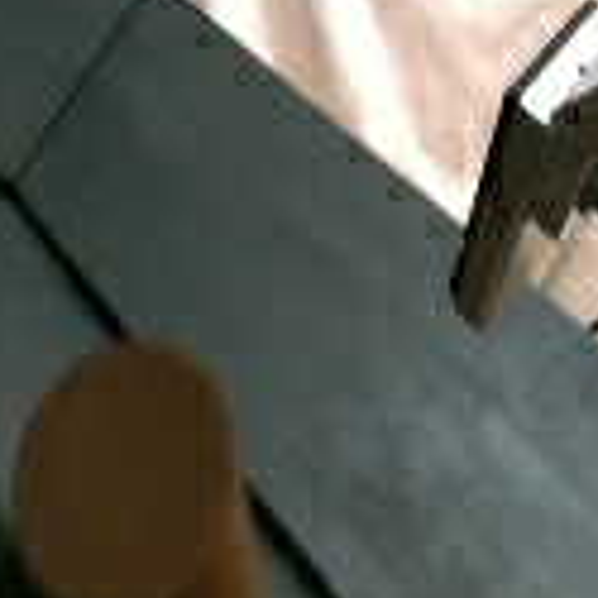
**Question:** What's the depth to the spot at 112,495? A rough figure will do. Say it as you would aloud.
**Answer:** thirteen centimetres

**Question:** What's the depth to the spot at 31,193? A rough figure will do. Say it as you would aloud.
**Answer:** forty-seven centimetres

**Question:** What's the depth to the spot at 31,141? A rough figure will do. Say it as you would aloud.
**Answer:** forty-nine centimetres

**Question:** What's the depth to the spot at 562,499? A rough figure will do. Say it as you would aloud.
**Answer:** thirty-eight centimetres

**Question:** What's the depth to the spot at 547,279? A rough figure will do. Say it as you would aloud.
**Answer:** fifty-four centimetres

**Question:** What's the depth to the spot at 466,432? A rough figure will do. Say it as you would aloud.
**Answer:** thirty-nine centimetres

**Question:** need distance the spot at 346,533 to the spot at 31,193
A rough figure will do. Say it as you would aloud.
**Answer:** twenty-six centimetres

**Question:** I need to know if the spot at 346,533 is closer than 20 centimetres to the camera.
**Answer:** no

